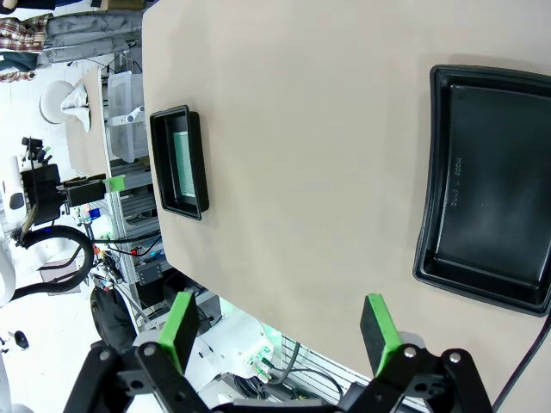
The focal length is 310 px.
What's the depth to pixel x=343, y=181? Answer: 328 millimetres
Tell me the distance from the camera to pixel x=170, y=73. Answer: 506 millimetres
Range to pixel x=293, y=218? Answer: 396 millimetres
So how far away from us is pixel x=510, y=120 in this picture? Answer: 192 millimetres
What's the camera depth reading for pixel x=112, y=283? Answer: 1681 millimetres
What's the distance to pixel x=423, y=289 from the camera position? Answer: 293 millimetres
Quick one: depth of pixel x=175, y=132? Answer: 535 millimetres
